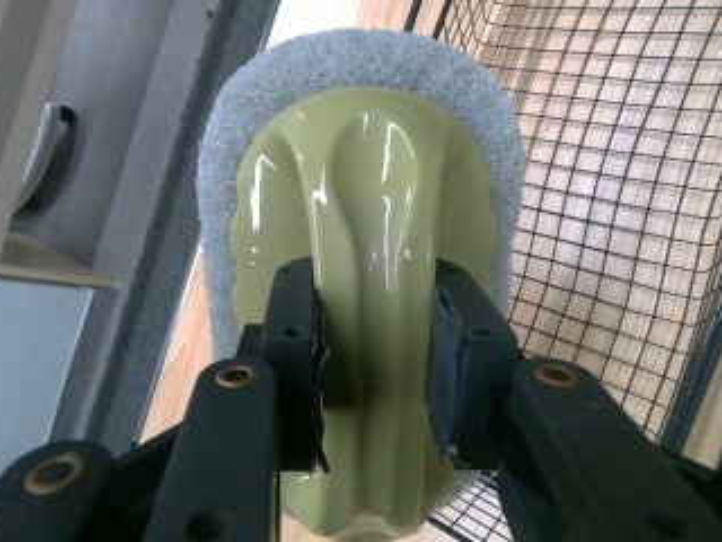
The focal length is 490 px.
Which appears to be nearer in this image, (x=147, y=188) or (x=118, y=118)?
(x=147, y=188)

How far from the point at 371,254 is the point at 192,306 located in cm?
34.1

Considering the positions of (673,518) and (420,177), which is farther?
(420,177)

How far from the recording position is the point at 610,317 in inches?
10.39

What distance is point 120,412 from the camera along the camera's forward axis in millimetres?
1258

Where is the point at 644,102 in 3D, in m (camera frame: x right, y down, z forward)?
(0.148, -0.088, 0.269)

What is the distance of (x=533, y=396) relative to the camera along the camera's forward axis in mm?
69

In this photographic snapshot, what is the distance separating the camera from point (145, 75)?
4.618ft

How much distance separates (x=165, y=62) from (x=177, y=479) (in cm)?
156.1

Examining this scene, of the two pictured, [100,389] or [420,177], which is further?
[100,389]

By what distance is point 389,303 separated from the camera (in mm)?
89

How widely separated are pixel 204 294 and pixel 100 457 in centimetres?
34.8

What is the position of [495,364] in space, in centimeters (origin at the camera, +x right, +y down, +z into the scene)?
(2.1, 1.5, 7.9)

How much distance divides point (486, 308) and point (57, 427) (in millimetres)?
1496

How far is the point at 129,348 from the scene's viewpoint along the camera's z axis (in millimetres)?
1275

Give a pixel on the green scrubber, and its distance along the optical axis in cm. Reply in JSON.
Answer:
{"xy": [364, 226], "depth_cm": 8.9}

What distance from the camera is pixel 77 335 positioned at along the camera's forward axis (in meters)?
1.250

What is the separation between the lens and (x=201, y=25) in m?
1.323
